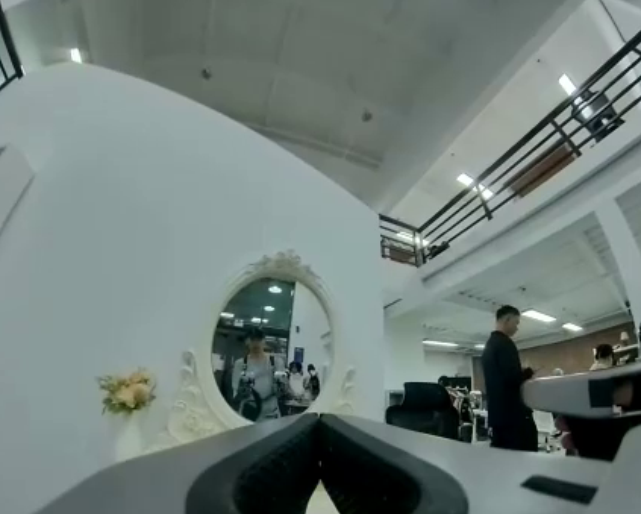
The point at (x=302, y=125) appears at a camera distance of 180.5 inches.
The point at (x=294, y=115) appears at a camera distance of 175.0 inches.
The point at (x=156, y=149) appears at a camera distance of 41.7 inches.
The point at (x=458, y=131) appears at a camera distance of 152.9 inches.
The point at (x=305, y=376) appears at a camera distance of 30.5 inches.
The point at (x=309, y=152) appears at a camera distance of 197.7 inches.
